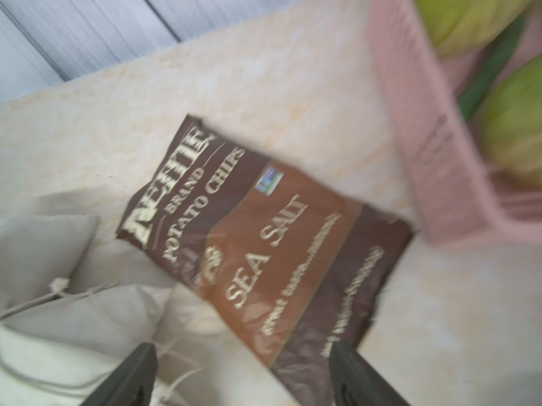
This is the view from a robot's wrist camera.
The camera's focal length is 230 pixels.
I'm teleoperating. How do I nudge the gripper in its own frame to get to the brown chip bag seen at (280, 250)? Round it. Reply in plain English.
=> The TCP reaches the brown chip bag seen at (280, 250) after a tool-frame translation of 0.03 metres to the right, 0.02 metres down and 0.10 metres forward.
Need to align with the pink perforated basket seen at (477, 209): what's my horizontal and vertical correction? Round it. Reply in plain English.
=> Needs 0.14 metres to the right and 0.03 metres up to point at the pink perforated basket seen at (477, 209).
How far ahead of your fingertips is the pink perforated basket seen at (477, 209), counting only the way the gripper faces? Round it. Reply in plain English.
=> 0.06 metres from the fingertips.
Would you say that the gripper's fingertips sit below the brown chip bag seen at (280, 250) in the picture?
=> Yes.
